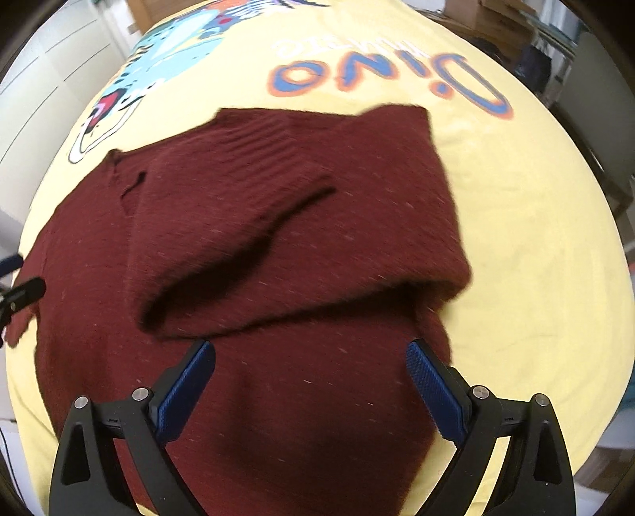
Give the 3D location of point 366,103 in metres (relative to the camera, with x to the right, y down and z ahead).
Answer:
(0.055, -0.173, 0.206)

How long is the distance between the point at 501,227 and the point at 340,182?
14.0 cm

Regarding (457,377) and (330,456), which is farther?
(330,456)

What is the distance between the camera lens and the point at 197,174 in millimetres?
157

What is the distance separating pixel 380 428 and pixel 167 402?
119 mm

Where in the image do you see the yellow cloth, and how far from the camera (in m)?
(516,222), 0.157 m

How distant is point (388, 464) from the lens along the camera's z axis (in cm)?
11.5

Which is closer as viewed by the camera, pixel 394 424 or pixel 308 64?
pixel 394 424

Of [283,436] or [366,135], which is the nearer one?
[283,436]

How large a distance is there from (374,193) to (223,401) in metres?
0.161

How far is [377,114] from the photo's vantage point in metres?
0.160

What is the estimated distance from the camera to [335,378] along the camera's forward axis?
13.5cm

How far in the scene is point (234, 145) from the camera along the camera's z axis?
164 millimetres

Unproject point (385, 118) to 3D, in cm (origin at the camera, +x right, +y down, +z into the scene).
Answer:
(5.5, -11.8, 15.8)

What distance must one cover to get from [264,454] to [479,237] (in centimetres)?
21.7

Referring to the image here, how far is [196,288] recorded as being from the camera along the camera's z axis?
14.2 centimetres

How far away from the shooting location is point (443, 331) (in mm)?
130

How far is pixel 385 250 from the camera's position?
0.401ft
